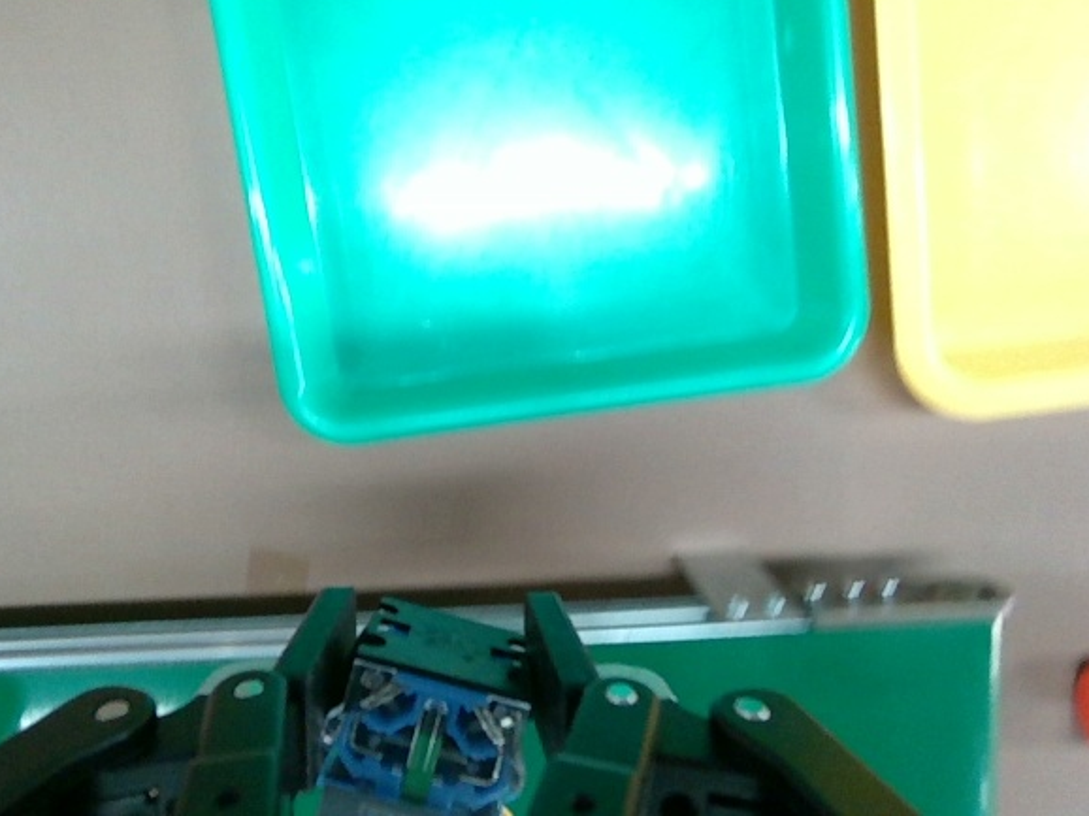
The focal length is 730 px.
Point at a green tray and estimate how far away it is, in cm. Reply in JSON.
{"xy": [551, 155], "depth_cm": 32.0}
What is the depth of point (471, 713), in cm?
13.3
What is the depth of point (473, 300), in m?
0.329
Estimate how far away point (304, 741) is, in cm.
12.1
